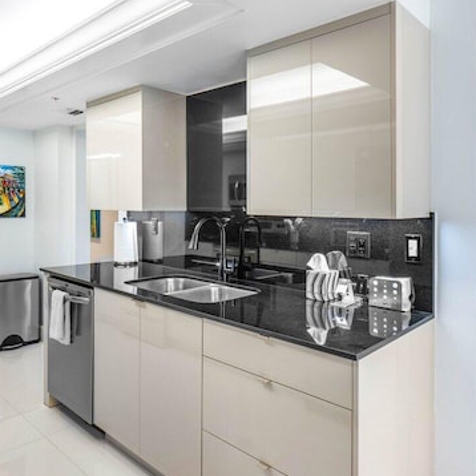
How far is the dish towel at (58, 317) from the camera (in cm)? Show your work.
Opposite edges: (59, 289), (59, 342)
Real size: about 34.1 cm
Size in pixels = 342 - 289 = 53 px
Focal length: about 420 px
Depth = focal length * real size / size in pixels = 420 * 34.1 / 53 = 270.2 cm
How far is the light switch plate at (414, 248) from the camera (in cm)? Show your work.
Opposite edges: (413, 234), (414, 263)
Real size: about 13.4 cm
Size in pixels = sqrt((414 - 413)^2 + (263 - 234)^2) = 29 px
Depth = focal length * real size / size in pixels = 420 * 13.4 / 29 = 194.1 cm
